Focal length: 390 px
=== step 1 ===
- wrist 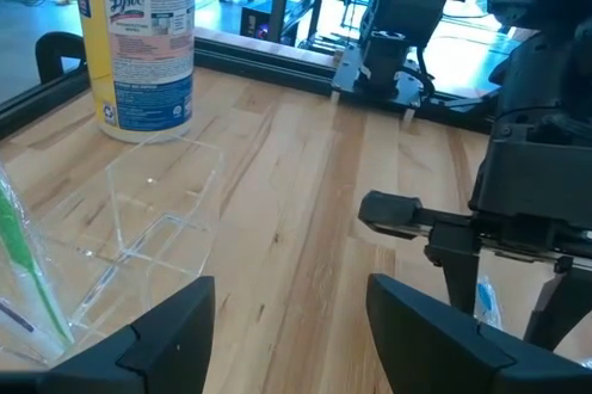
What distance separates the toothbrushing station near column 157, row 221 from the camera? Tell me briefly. Roughly 33.4cm from the viewpoint.
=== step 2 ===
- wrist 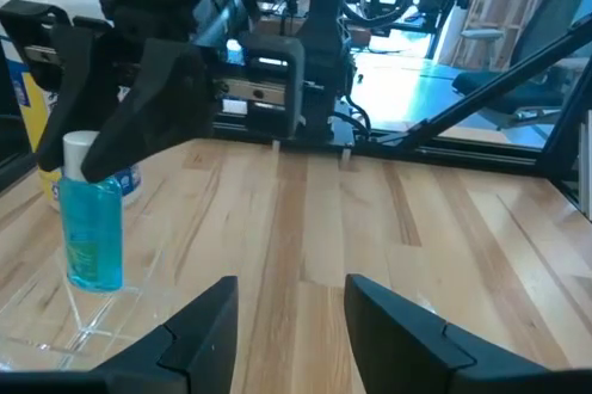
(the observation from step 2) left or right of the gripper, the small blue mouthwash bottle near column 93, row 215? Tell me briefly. Left, no doubt.
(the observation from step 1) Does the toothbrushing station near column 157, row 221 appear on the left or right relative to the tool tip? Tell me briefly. Left.
